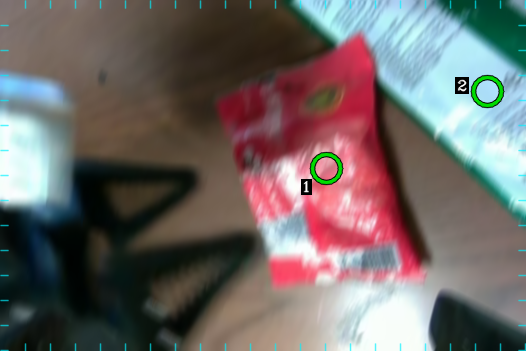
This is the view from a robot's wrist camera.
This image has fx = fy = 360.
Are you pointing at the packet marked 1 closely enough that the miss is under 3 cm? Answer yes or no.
no
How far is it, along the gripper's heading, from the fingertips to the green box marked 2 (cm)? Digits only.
13.4
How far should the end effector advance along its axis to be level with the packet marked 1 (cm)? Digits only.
15.6
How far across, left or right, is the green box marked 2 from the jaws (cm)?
13.6 to the right
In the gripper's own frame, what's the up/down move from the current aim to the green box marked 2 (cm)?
4.3 up
